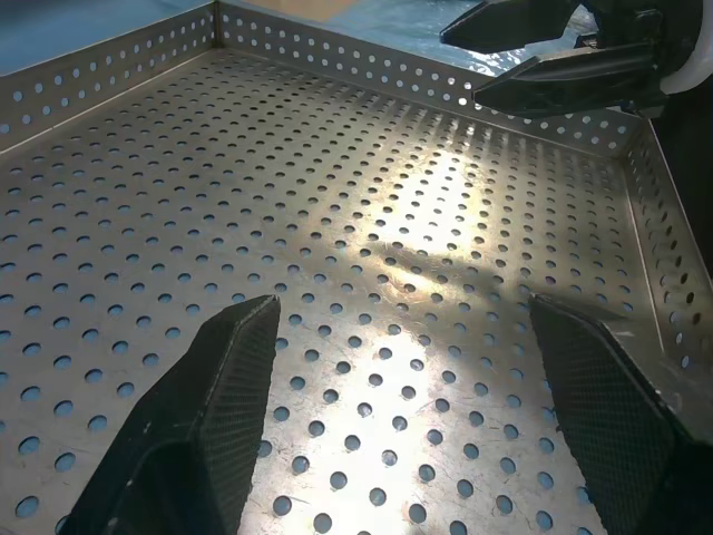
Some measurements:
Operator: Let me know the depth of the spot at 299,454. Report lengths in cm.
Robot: approximately 16.3 centimeters
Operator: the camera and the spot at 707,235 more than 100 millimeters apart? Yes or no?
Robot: yes
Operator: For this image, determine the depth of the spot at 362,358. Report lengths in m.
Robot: approximately 0.197 meters
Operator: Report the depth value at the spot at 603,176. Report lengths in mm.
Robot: approximately 352 millimeters
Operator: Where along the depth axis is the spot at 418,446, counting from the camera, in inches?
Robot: approximately 6.7 inches
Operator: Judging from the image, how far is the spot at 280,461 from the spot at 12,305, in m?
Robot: approximately 0.140 meters
